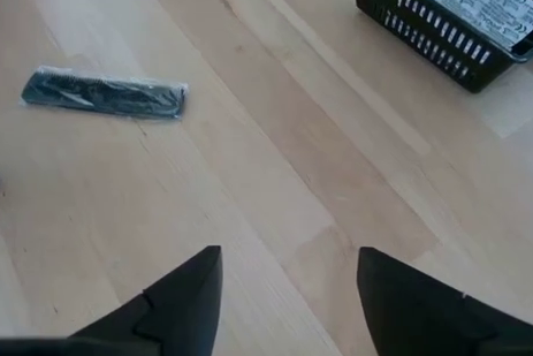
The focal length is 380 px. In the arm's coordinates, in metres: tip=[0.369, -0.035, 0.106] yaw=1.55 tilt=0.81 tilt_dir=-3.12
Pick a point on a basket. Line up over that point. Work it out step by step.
Basket: pixel (461, 42)
Spot straight below the gripper: (285, 322)
Offset right in the image ≈ 0.126 m
Offset up in the image ≈ 0.183 m
Image right, in the arm's axes = (cos(yaw), sin(yaw)) = (cos(1.55), sin(1.55)) = (0.021, 1.000)
Image up, in the arm's axes = (-sin(yaw), cos(yaw)) = (-1.000, 0.021)
Move = offset right · image right + offset up · image up = 0.126 · (0.021, 1.000) + 0.183 · (-1.000, 0.021) = (-0.180, 0.130) m
Goal = tip + move = (0.369, -0.035) + (-0.180, 0.130) = (0.189, 0.095) m
Distance to move = √((-0.180)² + 0.130²) = 0.222 m
Lined up before moving (within 0.02 m)? 0.222 ≥ 0.02, so no
